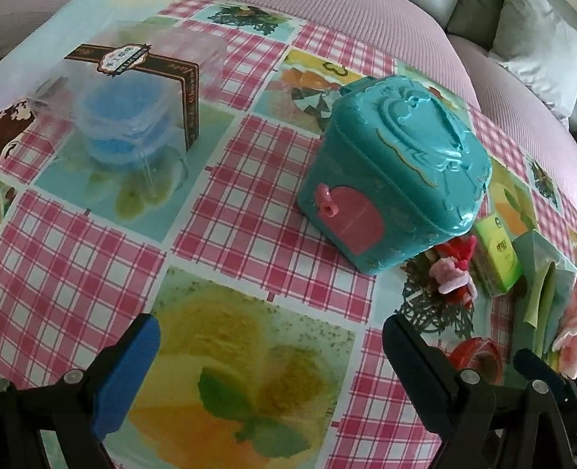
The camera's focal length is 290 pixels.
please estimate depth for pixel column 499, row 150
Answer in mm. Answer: 298 mm or so.
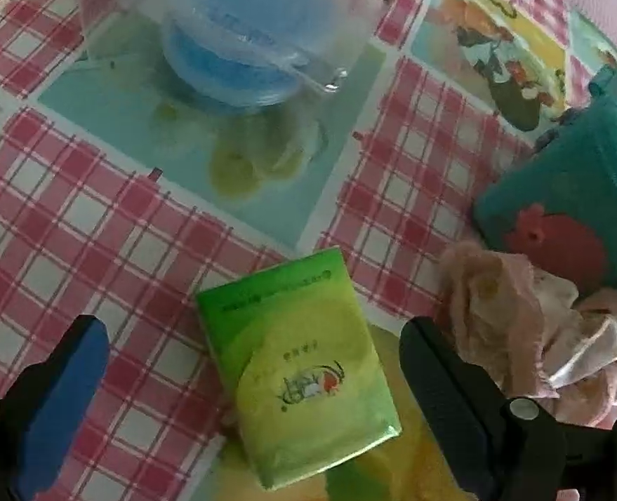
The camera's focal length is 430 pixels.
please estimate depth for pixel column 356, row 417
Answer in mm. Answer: 122 mm or so.
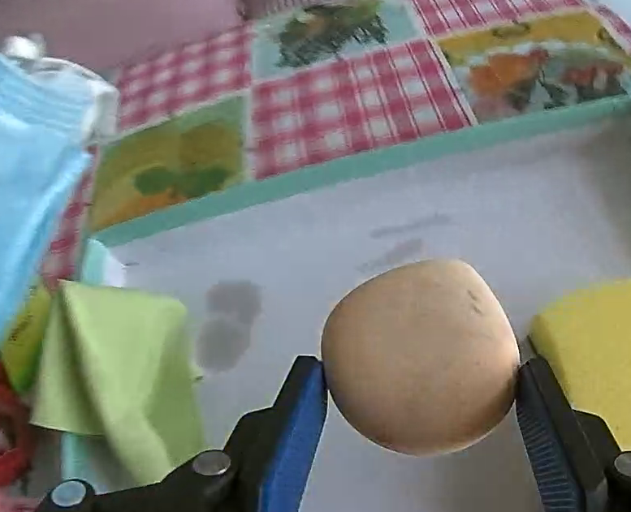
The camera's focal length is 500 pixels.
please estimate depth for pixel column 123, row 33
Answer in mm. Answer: 452 mm or so.
